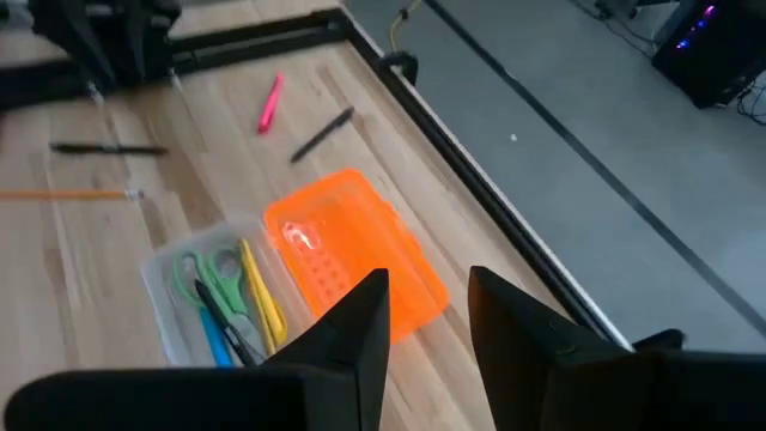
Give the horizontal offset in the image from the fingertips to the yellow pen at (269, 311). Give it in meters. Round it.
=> About 0.14 meters to the left, I think.
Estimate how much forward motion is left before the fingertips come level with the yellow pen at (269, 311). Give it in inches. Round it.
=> 10 inches or so.
